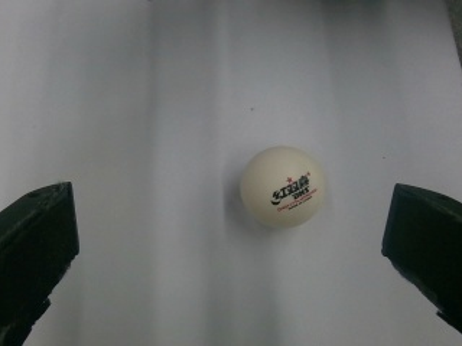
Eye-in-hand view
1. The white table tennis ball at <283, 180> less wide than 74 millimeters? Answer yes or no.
Yes
